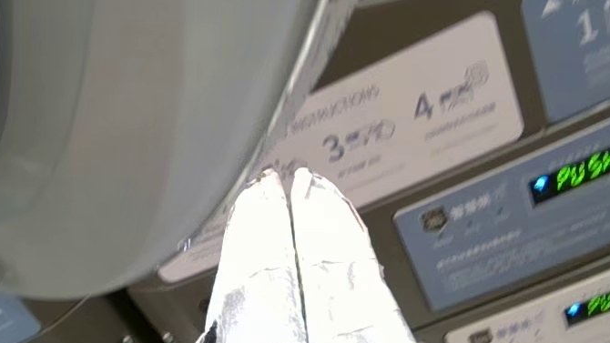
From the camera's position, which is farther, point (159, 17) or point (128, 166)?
point (128, 166)

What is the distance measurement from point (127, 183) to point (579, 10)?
1.169ft

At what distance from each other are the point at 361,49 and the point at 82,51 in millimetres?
293

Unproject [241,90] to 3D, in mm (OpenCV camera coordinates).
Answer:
(-13, -15, 113)

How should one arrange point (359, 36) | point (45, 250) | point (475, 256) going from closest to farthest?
1. point (45, 250)
2. point (359, 36)
3. point (475, 256)

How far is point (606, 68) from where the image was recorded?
431 mm

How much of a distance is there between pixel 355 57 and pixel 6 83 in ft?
0.939

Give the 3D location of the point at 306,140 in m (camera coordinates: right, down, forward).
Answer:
(-0.002, -0.022, 0.422)

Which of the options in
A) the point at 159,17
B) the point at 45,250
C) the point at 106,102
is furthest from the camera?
the point at 45,250

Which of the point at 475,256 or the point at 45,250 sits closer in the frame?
the point at 45,250

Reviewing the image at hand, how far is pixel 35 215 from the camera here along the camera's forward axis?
0.600 ft

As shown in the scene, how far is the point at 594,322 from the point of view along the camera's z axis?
543 mm

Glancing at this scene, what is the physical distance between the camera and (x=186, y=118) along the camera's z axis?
123mm

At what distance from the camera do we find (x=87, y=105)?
0.133 metres

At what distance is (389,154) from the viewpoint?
43.6cm

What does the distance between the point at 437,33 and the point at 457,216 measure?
5.71 inches

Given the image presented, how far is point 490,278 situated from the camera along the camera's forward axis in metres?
0.501

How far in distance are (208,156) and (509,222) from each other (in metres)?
0.398

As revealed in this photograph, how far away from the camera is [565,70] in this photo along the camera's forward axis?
426 mm

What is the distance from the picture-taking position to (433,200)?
45.9cm

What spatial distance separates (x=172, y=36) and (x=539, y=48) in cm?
35.8

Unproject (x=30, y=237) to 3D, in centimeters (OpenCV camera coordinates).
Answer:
(-9.7, 2.3, 19.6)

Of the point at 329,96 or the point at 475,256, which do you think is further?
the point at 475,256
